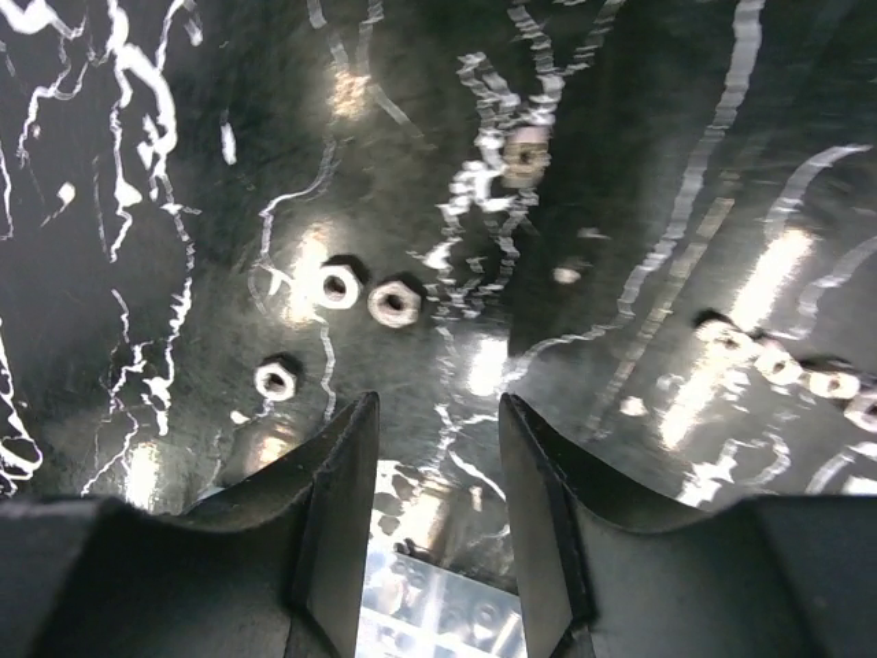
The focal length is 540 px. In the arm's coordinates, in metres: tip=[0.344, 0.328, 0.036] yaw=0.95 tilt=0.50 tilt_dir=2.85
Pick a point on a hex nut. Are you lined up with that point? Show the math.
Hex nut: at (393, 305)
Spot straight below the gripper: (451, 367)
Offset right in the image ≈ -0.017 m
Offset up in the image ≈ 0.020 m
Image right, in the arm's axes = (cos(yaw), sin(yaw)) = (cos(0.95), sin(0.95)) = (0.582, 0.813)
Image up, in the arm's axes = (-sin(yaw), cos(yaw)) = (-0.813, 0.582)
Move = offset right × image right + offset up × image up = -0.017 × (0.582, 0.813) + 0.020 × (-0.813, 0.582) = (-0.026, -0.002) m
New position = tip + move = (0.344, 0.328) + (-0.026, -0.002) = (0.318, 0.326) m
Length of the move = √((-0.026)² + (-0.002)²) = 0.026 m
Lined up (within 0.02 m)? 0.026 ≥ 0.02, so no
